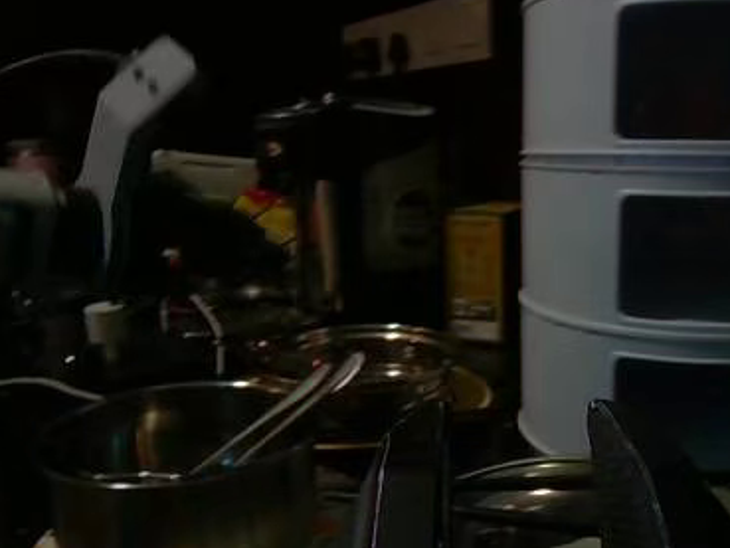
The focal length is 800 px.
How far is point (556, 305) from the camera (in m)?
0.53
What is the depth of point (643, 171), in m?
0.47
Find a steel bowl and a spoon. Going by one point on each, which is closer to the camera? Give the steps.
Steel bowl: at (149, 535), depth ≈ 38.4 cm
Spoon: at (289, 410), depth ≈ 45.4 cm
Comparison: 38.4 < 45.4
Closer to the camera: steel bowl
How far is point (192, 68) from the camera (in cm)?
37.7
